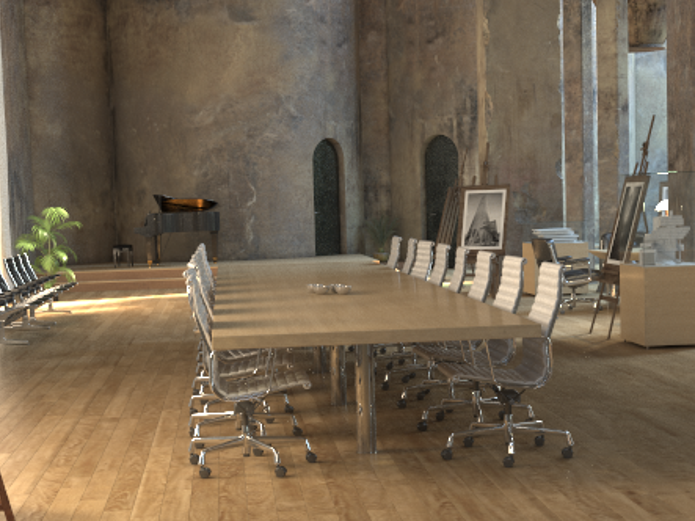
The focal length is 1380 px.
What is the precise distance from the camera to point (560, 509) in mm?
6088

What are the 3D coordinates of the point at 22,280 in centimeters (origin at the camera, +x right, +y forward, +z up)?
(-414, 1743, -25)

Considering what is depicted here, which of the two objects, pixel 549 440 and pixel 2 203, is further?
pixel 2 203

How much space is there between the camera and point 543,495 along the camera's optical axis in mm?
6384

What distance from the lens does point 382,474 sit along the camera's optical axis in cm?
696

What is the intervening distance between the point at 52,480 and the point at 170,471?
614 millimetres

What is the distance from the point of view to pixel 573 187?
21167mm

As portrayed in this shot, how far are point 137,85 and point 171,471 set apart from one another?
66.4ft

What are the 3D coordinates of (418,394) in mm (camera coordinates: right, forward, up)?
(486, 9528, -931)

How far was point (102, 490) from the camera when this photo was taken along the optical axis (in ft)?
22.1

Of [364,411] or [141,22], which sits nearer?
[364,411]

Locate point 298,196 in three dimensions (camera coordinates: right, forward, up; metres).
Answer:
(-0.94, 26.46, 1.20)

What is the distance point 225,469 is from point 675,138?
777 centimetres

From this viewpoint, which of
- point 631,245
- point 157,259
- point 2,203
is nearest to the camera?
point 2,203

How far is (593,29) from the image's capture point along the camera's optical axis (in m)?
26.9

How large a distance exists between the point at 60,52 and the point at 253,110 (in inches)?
153

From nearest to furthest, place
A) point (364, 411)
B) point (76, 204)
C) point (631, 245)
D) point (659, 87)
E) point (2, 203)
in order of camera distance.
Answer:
point (364, 411) < point (2, 203) < point (76, 204) < point (659, 87) < point (631, 245)

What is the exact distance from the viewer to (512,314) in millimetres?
7314

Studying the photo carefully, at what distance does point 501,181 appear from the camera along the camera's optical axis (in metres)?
20.0

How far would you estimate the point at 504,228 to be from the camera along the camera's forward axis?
718 inches

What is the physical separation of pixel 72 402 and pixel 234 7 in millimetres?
17066

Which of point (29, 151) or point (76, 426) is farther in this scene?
point (29, 151)

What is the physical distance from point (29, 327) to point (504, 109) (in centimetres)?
770
